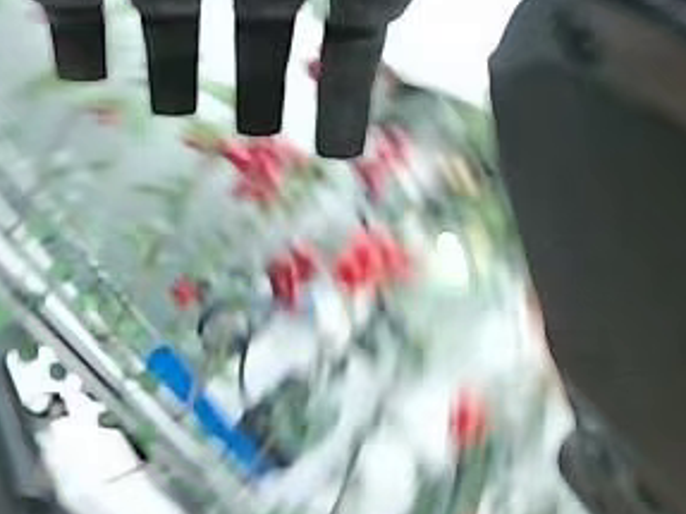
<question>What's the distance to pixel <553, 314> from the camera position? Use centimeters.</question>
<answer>9.6 centimetres</answer>
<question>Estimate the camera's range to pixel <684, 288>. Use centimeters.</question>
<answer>7.7 centimetres</answer>
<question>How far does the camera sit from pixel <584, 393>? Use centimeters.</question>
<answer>9.9 centimetres</answer>
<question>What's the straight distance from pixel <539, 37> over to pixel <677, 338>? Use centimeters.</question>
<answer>3.3 centimetres</answer>
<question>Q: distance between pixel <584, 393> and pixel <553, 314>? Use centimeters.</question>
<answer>1.1 centimetres</answer>
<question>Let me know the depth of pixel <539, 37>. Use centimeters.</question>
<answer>7.3 centimetres</answer>
